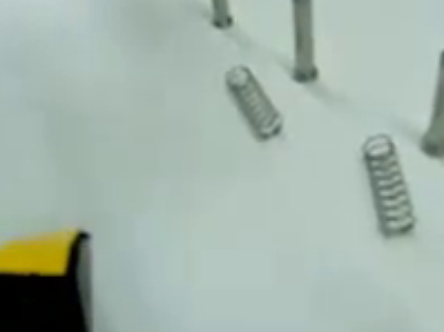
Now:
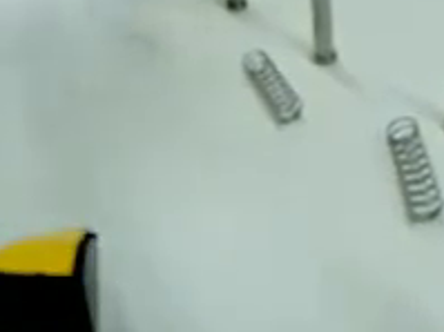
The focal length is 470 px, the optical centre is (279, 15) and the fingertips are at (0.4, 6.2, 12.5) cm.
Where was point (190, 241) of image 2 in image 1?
[176, 248]
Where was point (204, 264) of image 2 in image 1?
[189, 270]
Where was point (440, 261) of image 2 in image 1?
[416, 273]
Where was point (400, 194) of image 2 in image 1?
[375, 209]
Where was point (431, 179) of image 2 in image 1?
[405, 195]
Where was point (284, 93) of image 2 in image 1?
[265, 109]
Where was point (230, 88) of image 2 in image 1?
[214, 101]
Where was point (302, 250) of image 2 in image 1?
[280, 260]
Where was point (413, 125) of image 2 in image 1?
[389, 143]
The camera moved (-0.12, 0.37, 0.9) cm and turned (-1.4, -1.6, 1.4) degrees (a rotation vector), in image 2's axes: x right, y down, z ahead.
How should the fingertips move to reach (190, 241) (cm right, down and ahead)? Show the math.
Same point in image 1: (176, 248)
Lens distortion: too large to triangulate
Depth by eye ≈ 17.6 cm
Right of the camera ≈ -3.6 cm
Down from the camera ≈ 9.3 cm
Offset = (right, down, depth) − fingertips = (-3.6, 9.3, 17.6) − (0.4, 6.2, 12.5) = (-4.0, 3.1, 5.1) cm
Between the fingers? no
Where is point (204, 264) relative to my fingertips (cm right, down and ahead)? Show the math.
Same point in image 1: (189, 270)
Lens distortion: too large to triangulate
Depth by eye ≈ 16.6 cm
Right of the camera ≈ -3.0 cm
Down from the camera ≈ 9.8 cm
Offset = (right, down, depth) − fingertips = (-3.0, 9.8, 16.6) − (0.4, 6.2, 12.5) = (-3.4, 3.6, 4.1) cm
Between the fingers? no
